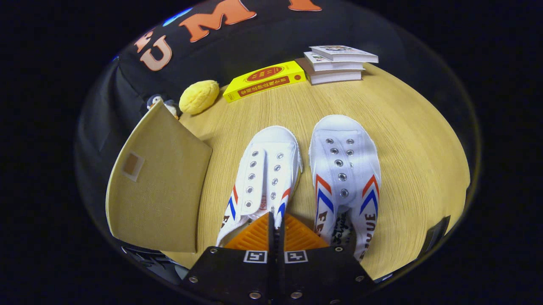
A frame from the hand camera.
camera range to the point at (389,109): 20 centimeters
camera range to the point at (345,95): 26 centimeters
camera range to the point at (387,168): 15 centimeters
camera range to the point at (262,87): 36 centimeters
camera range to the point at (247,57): 49 centimeters
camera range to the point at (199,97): 38 centimeters
